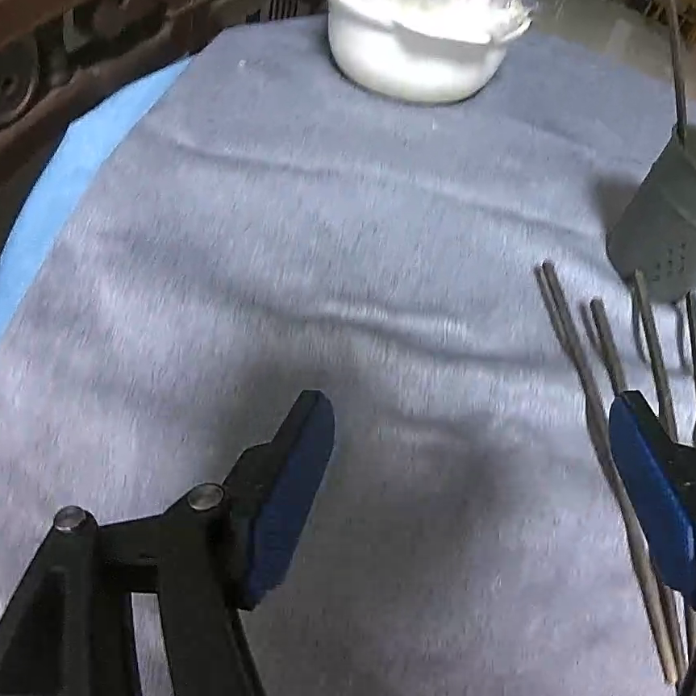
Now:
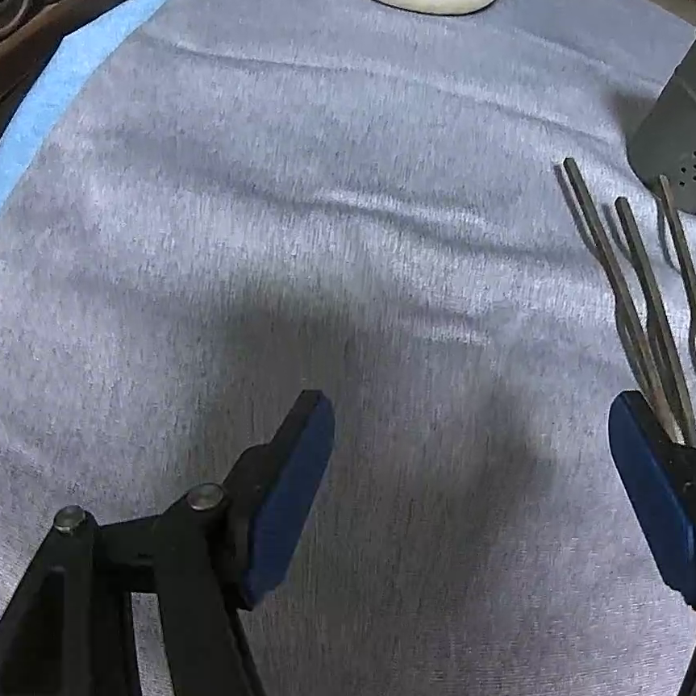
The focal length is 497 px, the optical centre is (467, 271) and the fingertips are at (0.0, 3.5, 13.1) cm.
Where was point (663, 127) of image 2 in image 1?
[639, 224]
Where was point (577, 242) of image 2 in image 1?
[552, 344]
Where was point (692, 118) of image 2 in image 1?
[666, 217]
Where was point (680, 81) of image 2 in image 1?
[655, 182]
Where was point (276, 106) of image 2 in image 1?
[272, 211]
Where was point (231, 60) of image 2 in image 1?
[229, 159]
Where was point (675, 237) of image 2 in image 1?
[647, 333]
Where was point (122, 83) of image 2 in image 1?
[127, 184]
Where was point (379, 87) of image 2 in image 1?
[369, 190]
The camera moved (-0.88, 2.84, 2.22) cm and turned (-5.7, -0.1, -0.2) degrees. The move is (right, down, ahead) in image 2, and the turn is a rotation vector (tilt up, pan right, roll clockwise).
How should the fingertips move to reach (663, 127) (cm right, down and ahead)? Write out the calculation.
In image 1: (639, 224)
Lens distortion: too large to triangulate
Estimated depth ~ 27.7 cm
Right of the camera ~ 11.9 cm
Down from the camera ~ -8.7 cm
Offset = (right, down, depth) - fingertips = (11.9, -8.7, 27.7) - (0.0, 3.5, 13.1) = (11.9, -12.2, 14.6) cm
Would closing now pinch that exact spot? no
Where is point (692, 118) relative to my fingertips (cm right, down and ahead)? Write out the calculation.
In image 1: (666, 217)
Lens distortion: too large to triangulate
Estimated depth ~ 25.6 cm
Right of the camera ~ 13.0 cm
Down from the camera ~ -8.8 cm
Offset = (right, down, depth) - fingertips = (13.0, -8.8, 25.6) - (0.0, 3.5, 13.1) = (13.0, -12.3, 12.5) cm
Would closing now pinch that exact spot? no
